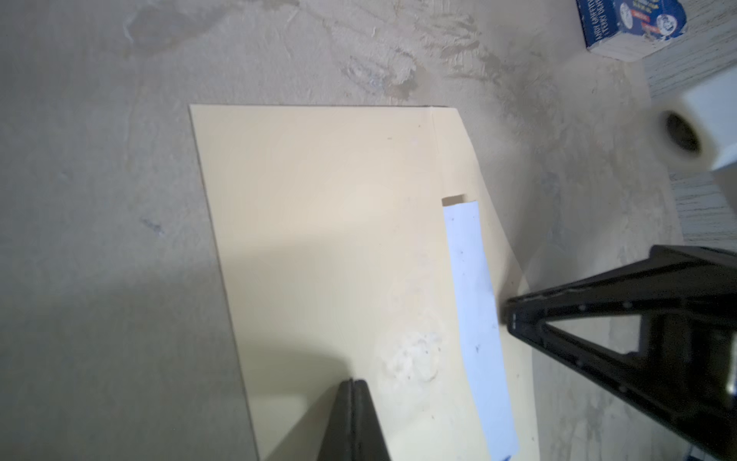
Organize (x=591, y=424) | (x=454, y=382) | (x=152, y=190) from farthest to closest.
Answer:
(x=591, y=424)
(x=454, y=382)
(x=152, y=190)

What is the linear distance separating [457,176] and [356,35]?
3.30 inches

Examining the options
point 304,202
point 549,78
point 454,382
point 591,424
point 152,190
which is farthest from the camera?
point 549,78

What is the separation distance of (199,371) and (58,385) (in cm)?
3.1

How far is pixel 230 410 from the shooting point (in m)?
0.082

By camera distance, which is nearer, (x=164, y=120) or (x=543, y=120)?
(x=164, y=120)

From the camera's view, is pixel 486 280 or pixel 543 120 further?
pixel 543 120

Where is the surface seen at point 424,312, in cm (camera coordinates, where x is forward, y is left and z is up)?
(12.1, -3.3, -4.0)

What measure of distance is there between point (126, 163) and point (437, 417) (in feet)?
0.493

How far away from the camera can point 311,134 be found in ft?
0.343

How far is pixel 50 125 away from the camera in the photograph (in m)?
0.069

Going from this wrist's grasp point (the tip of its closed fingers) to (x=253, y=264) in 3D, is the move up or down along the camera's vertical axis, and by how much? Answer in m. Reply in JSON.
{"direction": "up", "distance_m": 0.037}

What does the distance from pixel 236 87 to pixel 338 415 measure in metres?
0.106

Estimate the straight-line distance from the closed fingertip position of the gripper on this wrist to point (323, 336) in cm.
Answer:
1.5

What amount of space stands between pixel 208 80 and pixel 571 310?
0.179 m

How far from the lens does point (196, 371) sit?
78 mm

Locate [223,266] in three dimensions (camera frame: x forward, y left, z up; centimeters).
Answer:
(8.5, 4.3, -1.3)

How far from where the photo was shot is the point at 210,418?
7.9cm

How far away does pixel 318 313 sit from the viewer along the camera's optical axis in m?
0.098

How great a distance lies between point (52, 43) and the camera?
0.071 m

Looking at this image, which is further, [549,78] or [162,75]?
[549,78]

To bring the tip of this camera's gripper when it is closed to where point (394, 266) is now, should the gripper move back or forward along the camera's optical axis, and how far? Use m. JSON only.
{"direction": "forward", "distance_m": 0.022}

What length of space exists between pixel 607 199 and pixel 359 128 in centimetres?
25.9

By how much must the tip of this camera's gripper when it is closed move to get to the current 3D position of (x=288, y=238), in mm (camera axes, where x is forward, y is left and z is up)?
(1, 23, 45)

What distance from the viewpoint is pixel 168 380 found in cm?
7.5

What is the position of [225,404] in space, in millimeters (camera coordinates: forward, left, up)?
(81, 40, -54)

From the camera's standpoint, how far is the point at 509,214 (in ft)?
0.530
